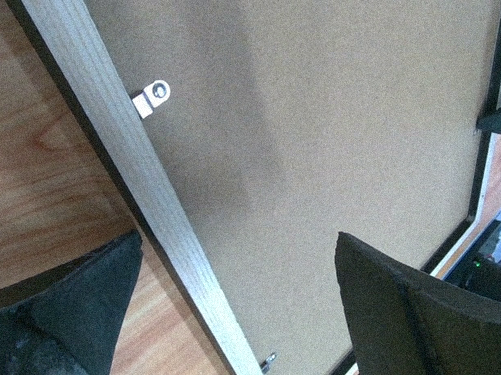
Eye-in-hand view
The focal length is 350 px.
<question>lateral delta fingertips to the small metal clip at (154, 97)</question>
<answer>30 mm to the left</answer>
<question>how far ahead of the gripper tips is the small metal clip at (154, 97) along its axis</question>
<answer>Around 32 mm</answer>
